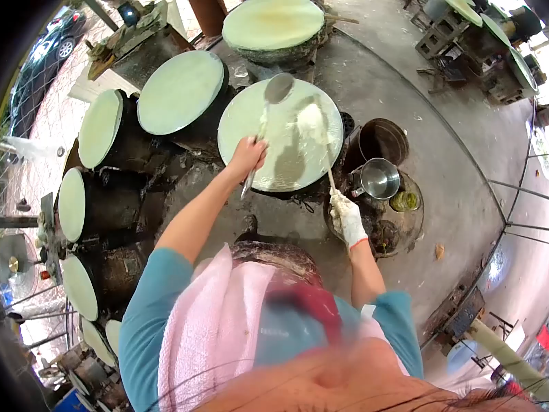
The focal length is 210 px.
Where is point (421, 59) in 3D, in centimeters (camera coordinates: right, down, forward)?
(131.4, -143.9, 127.0)

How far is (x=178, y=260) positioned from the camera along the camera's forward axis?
0.340 metres

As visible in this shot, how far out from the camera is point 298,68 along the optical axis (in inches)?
30.91

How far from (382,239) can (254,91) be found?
683 mm

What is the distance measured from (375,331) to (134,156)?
3.667ft

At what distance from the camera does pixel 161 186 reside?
4.126 ft

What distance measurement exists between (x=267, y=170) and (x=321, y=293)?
38.7cm

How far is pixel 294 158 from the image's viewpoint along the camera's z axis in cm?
61.2

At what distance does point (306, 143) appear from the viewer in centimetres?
60.4

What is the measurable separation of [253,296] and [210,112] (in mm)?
627

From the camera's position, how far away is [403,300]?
0.340 metres

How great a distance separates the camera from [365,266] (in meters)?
0.456

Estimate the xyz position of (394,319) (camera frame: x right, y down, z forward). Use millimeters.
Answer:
(207, 200, 288)

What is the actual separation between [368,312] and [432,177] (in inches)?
57.64

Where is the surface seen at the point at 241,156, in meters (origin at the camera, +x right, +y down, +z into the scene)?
(-0.069, -0.100, 0.421)

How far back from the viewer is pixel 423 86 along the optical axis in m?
1.275

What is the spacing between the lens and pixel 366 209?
0.705 m
